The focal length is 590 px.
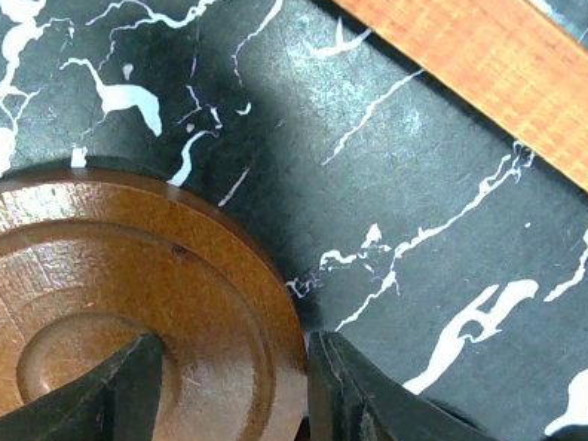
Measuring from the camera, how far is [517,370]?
6.72 inches

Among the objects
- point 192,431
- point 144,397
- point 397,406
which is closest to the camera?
point 397,406

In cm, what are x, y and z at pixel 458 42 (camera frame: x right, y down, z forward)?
(3.0, -3.3, 11.4)

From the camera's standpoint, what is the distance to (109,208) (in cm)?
12.9

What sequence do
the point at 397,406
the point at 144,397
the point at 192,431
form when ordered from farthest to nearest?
the point at 192,431, the point at 144,397, the point at 397,406

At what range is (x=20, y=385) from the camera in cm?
14.2

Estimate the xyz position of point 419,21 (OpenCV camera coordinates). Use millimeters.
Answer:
(23, -36, 112)

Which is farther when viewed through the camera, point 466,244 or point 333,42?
point 466,244

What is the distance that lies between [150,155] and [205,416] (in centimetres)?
6.9

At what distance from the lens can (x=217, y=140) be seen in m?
0.14

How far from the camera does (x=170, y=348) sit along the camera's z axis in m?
0.14

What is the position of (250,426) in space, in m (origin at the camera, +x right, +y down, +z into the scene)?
(-0.012, 0.055, 0.151)

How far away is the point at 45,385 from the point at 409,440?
0.345ft

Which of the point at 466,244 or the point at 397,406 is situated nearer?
the point at 397,406

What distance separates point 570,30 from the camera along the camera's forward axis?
0.459 ft

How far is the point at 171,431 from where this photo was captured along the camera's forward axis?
150 mm

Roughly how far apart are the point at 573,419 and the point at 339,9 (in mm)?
141

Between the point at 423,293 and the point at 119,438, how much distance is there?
0.09 m

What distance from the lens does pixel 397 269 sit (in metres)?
0.15

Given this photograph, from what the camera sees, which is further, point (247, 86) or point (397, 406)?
point (247, 86)

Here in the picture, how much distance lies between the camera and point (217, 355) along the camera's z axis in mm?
144

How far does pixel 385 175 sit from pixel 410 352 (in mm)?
52
